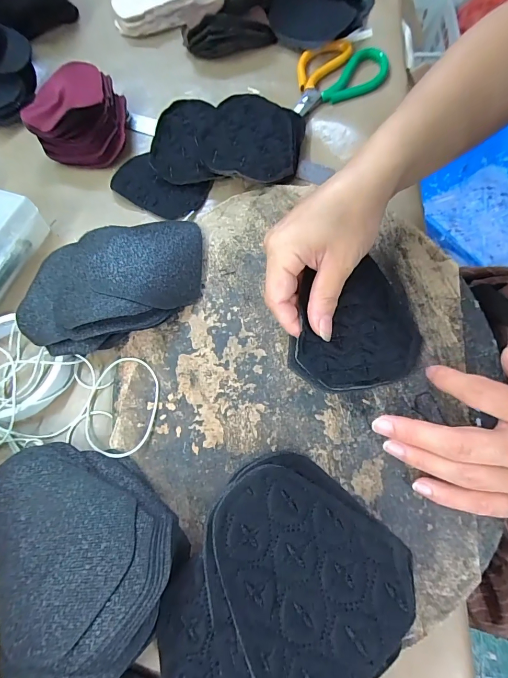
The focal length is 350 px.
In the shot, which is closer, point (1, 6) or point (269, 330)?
point (269, 330)

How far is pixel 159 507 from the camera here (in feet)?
0.703

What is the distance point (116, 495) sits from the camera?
0.696ft

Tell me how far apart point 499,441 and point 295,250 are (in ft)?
0.543

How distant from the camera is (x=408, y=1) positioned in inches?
22.13

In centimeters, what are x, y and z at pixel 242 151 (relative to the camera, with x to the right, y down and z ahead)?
(-1.1, -18.1, 34.2)

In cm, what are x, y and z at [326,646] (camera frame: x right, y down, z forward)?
(3.6, 15.3, 17.6)

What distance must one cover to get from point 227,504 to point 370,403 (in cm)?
12.2

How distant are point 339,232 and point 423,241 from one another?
125 mm

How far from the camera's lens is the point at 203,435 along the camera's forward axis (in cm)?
25.2

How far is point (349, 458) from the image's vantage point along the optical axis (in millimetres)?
240

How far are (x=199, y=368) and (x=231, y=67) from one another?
1.338 ft

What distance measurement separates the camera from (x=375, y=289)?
27.6 cm

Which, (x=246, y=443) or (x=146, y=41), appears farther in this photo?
(x=146, y=41)

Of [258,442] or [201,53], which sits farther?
[201,53]

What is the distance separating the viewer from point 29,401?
0.867 feet

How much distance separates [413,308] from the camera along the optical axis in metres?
0.282

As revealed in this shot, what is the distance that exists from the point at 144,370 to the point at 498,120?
0.349 meters

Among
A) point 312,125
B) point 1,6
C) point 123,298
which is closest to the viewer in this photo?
point 123,298

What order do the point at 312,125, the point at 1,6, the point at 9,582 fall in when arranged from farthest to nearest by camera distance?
1. the point at 1,6
2. the point at 312,125
3. the point at 9,582

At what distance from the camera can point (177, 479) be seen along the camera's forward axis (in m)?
0.241

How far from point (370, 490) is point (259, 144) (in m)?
0.321

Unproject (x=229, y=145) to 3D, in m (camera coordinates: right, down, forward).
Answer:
(-0.024, -0.188, 0.342)
